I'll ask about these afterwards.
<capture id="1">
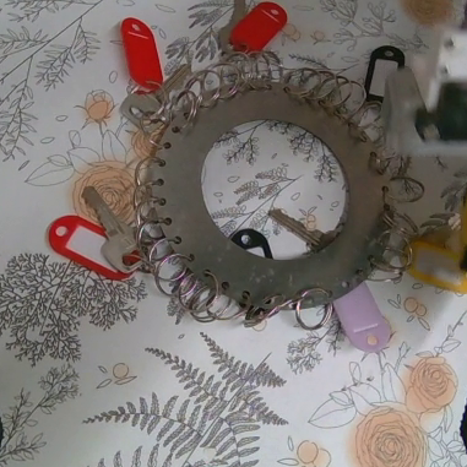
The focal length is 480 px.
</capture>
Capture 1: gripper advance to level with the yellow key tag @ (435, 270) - 16.6 cm
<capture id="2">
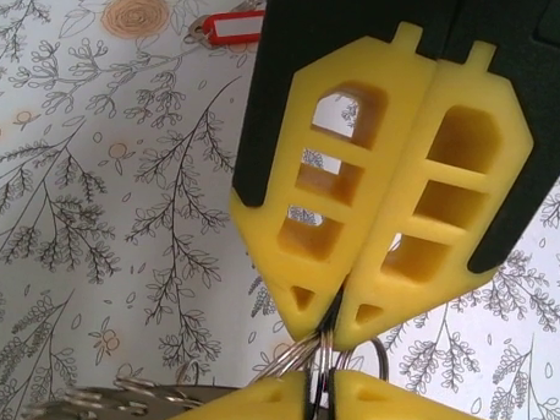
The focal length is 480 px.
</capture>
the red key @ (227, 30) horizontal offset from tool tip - left: 5.0 cm
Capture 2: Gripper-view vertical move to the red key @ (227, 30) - up
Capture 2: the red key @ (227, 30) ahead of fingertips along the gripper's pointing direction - 22.3 cm
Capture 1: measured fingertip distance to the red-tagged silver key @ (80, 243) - 17.2 cm
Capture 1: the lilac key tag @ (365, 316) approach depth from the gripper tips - 13.6 cm
